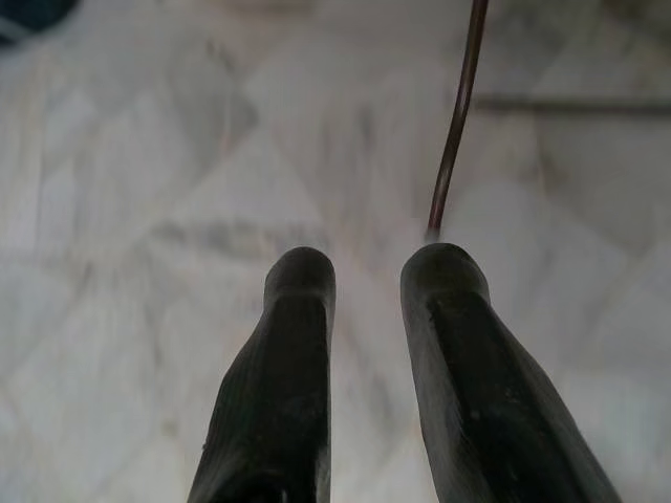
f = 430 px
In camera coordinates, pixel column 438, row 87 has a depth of 85.0 centimetres.
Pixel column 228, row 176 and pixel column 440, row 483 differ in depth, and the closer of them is pixel column 440, row 483.
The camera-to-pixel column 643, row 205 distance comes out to 78.7 centimetres.
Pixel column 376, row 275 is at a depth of 72.6 centimetres.
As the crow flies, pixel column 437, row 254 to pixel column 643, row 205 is 89.0 centimetres.
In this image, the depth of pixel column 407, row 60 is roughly 88.1 centimetres.
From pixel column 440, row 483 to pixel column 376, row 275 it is 65.6 centimetres.
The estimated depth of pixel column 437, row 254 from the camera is 9.1 centimetres.
